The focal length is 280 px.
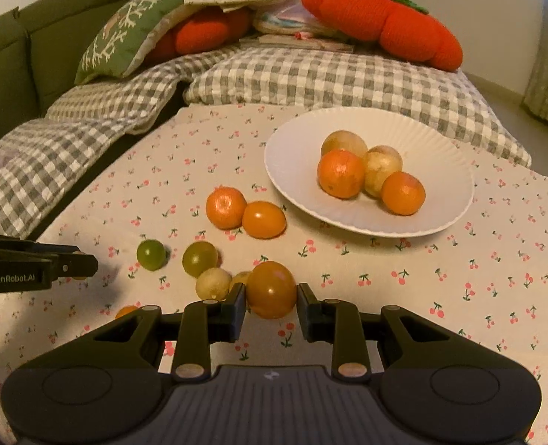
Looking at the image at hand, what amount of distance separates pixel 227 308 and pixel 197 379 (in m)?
0.050

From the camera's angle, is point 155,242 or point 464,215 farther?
point 464,215

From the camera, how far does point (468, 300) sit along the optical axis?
181 millimetres

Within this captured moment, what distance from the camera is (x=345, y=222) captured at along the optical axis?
19.3cm

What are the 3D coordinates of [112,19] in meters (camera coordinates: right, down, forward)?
(-0.370, -0.473, 0.423)

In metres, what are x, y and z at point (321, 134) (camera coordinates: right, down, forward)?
(0.054, -0.101, 0.301)

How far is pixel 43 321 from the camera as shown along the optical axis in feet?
0.617

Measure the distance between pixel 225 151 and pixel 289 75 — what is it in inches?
6.75

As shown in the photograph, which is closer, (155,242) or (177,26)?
(155,242)

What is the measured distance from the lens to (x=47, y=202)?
0.281 metres

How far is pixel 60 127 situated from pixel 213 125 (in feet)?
0.985

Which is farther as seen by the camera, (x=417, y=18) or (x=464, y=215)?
(x=417, y=18)

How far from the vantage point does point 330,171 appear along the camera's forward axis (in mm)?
228

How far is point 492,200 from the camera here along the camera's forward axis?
10.08 inches

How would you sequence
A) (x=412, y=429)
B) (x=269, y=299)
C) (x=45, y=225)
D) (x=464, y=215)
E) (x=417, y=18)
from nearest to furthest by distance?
1. (x=412, y=429)
2. (x=269, y=299)
3. (x=464, y=215)
4. (x=45, y=225)
5. (x=417, y=18)

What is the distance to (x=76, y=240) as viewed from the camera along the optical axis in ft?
0.853

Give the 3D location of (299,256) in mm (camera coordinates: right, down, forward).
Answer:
(21, 28, 227)

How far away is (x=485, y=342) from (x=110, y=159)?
505mm

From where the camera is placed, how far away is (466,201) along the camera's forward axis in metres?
0.192

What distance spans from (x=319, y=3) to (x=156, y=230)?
0.492m

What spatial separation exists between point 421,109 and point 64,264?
0.449 meters

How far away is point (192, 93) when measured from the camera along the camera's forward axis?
1.459ft

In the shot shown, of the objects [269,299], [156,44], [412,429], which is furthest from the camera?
[156,44]
